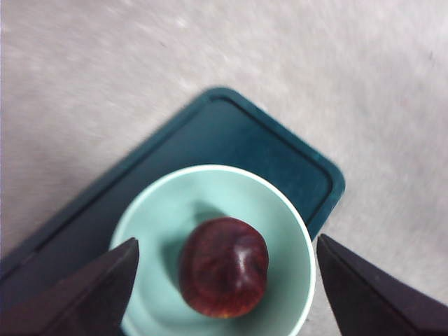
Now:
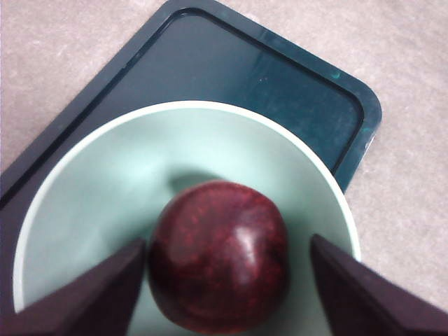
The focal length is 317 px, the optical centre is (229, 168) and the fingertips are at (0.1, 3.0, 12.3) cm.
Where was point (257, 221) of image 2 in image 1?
[248, 244]
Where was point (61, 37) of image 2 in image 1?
[129, 103]
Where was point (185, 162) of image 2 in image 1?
[207, 203]
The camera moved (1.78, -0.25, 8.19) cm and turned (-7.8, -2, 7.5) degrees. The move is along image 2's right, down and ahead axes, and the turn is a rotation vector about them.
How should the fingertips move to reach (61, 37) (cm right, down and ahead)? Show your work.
Match in image 1: (129, 103)
Lens distortion: small
Corrected for the turn = (129, 103) rotated by (7.8, 2, -7.5) degrees = (127, 71)
Disparity in x = 127 − 61 = 66 px
Pixels from centre = 127 − 229 = -102 px
Depth = (focal length × move right − pixels from centre × move ahead) / disparity = (317 × 1.78 − (-102) × 8.19) / 66 = (564.26 − (-835.38)) / 66 = 1399.64 / 66 = 21.2 cm
Right of the camera = (x − centre x) × depth / focal length = (61 − 229) × 21.2 / 317 = -11.2 cm
Down from the camera = (y − centre y) × depth / focal length = (37 − 168) × 21.2 / 317 = -8.8 cm
Offset = (right, down, depth) − fingertips = (-11.2, -8.8, 21.2) − (0.1, 3.0, 12.3) = (-11.3, -11.8, 8.9) cm
Would closing now pinch that exact spot? no
